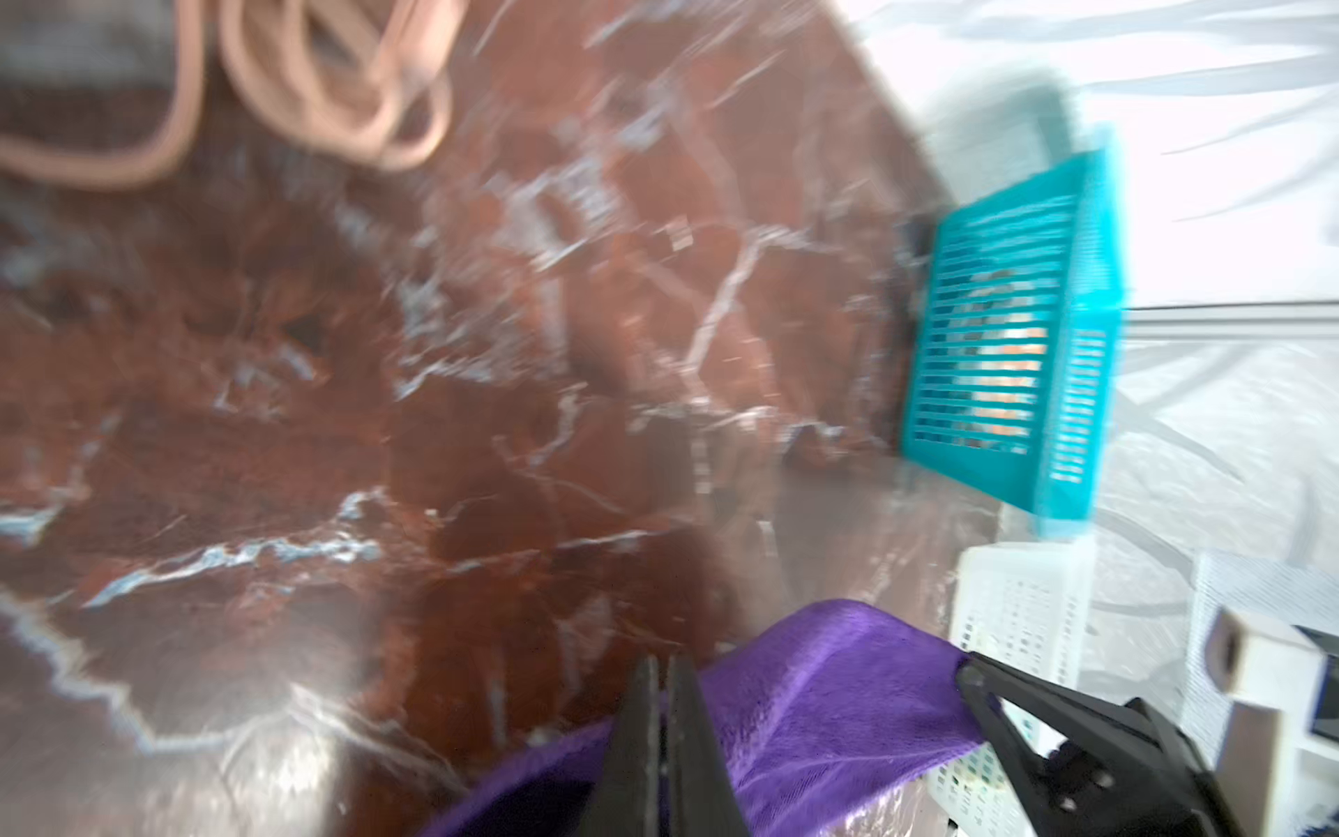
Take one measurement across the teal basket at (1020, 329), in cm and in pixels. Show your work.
True span ≈ 21.2 cm
Opposite edges: (994, 496), (1044, 172)
Span in the image = √((1044 − 994)² + (496 − 172)²) = 328 px
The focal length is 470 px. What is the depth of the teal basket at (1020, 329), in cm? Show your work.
Distance from the camera = focal length × true span ÷ span in the image = 470 × 21.2 ÷ 328 = 30.4 cm
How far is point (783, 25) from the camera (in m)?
0.235
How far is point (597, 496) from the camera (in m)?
0.190
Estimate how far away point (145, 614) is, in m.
0.107
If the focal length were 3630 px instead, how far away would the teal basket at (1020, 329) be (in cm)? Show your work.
Distance from the camera = focal length × true span ÷ span in the image = 3630 × 21.2 ÷ 328 = 234.6 cm
